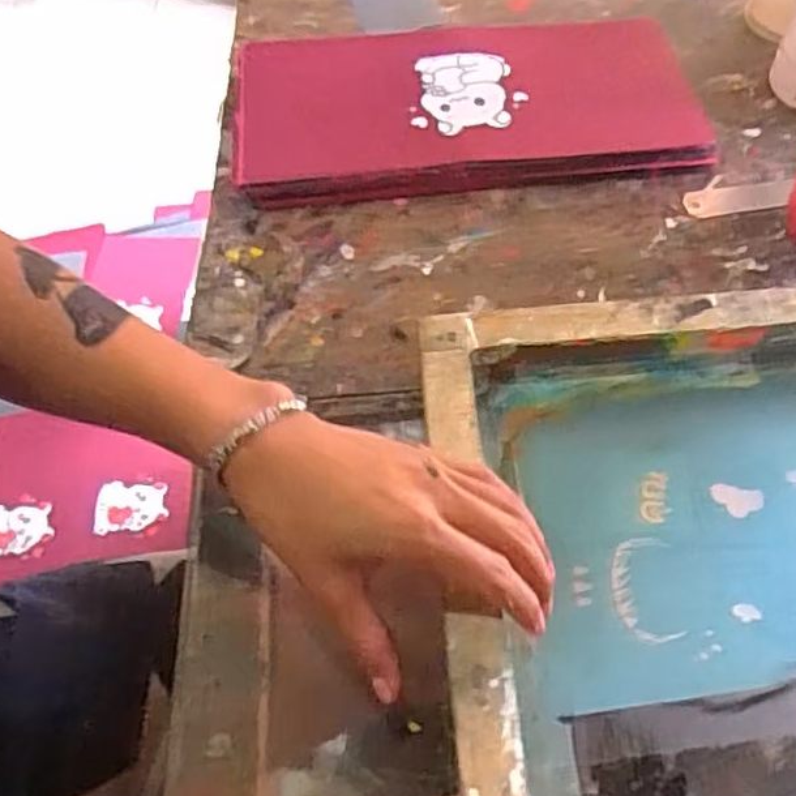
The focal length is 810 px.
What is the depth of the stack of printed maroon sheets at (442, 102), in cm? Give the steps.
Endpoints: (233, 131), (695, 93)
Physical span ≈ 37.6 cm
Apparent span = √((695 - 233)² + (131 - 93)²) = 464 px
Depth = focal length × physical span / apparent span = 810 × 37.6 / 464 = 65.6 cm
